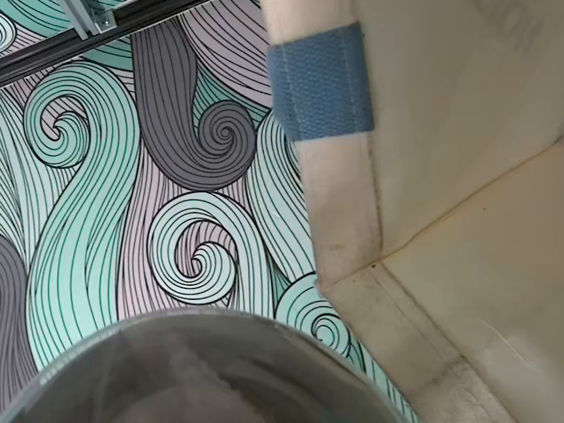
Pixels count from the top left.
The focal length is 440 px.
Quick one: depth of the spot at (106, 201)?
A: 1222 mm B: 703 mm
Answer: B: 703 mm
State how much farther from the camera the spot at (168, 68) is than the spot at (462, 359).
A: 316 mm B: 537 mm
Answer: B: 537 mm
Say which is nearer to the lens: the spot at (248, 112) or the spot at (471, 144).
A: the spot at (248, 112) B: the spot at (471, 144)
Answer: B: the spot at (471, 144)
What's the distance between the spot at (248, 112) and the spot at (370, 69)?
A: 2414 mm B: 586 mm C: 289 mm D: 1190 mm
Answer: B: 586 mm
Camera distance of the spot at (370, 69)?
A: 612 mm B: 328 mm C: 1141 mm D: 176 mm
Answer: D: 176 mm
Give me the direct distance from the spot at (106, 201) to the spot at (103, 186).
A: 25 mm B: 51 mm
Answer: A: 25 mm
